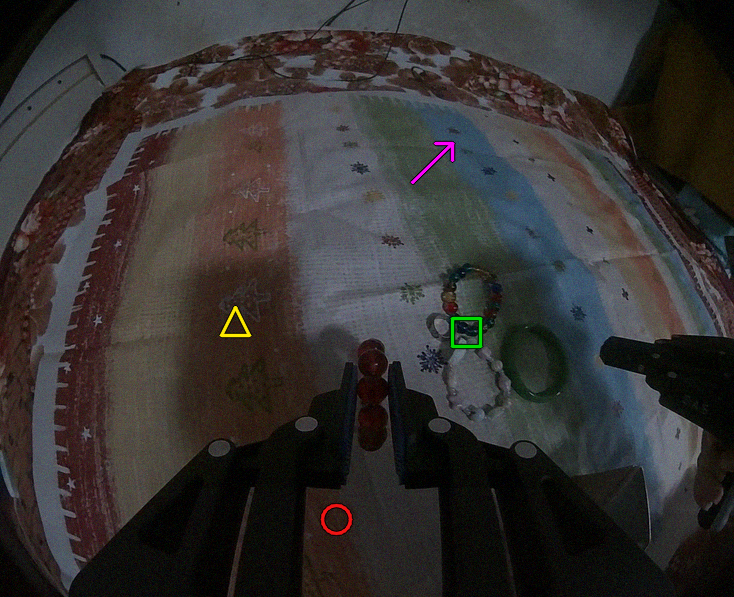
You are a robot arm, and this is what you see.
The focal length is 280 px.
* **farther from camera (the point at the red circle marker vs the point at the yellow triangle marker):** point at the yellow triangle marker
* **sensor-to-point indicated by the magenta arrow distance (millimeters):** 376
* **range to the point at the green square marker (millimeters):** 221
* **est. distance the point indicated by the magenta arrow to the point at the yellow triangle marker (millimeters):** 391
